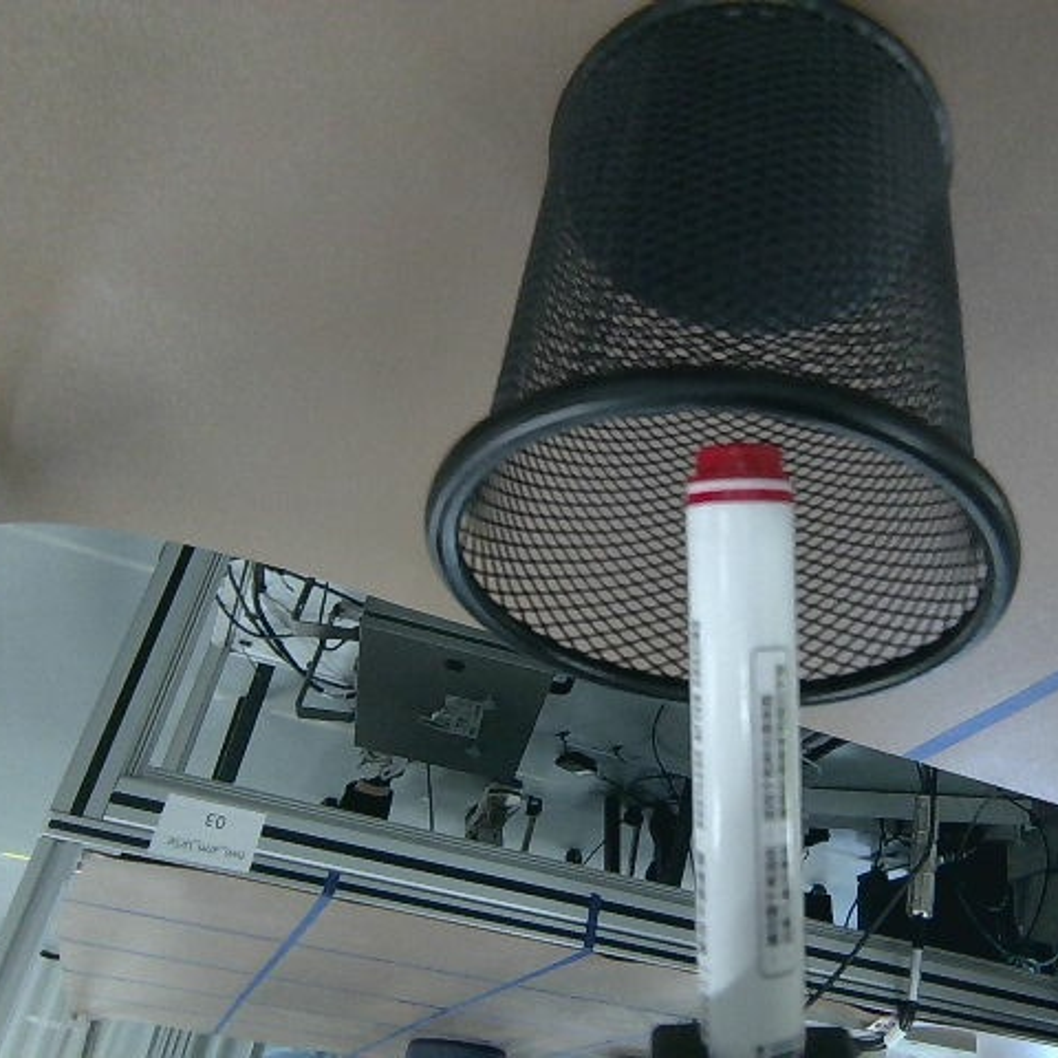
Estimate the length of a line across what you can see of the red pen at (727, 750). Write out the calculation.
True size ≈ 1.5 cm
Opposite edges: (690, 752), (798, 749)
Apparent size = √((798 - 690)² + (752 - 749)²) = 108 px
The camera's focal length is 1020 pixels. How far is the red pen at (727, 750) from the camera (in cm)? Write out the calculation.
Distance = focal length × true size / apparent size = 1020 × 1.5 / 108 = 14.2 cm
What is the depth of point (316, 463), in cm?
33.7
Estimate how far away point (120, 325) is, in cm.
29.1
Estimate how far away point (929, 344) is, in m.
0.169
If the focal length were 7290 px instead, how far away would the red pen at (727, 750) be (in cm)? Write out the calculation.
Distance = focal length × true size / apparent size = 7290 × 1.5 / 108 = 101.2 cm
